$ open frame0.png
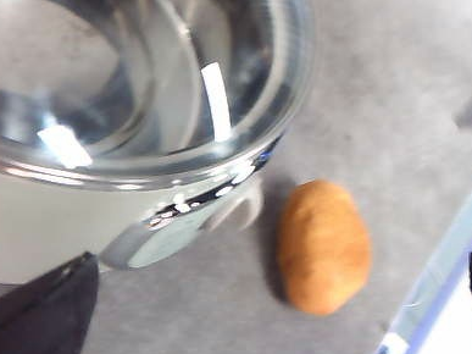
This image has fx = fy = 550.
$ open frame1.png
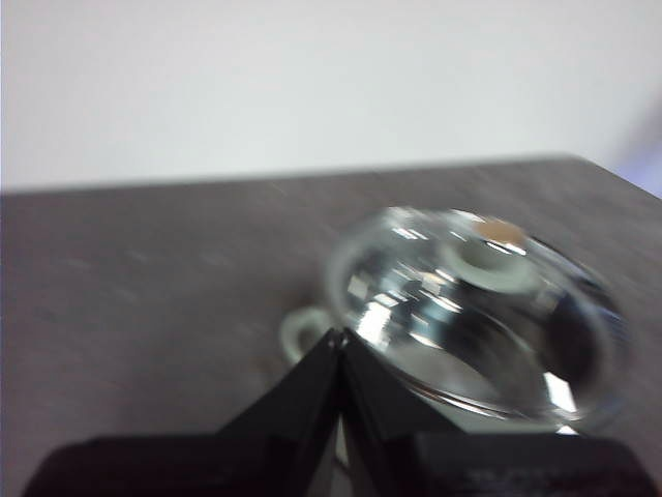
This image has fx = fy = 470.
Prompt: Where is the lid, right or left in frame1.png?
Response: right

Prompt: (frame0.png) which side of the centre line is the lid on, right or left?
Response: left

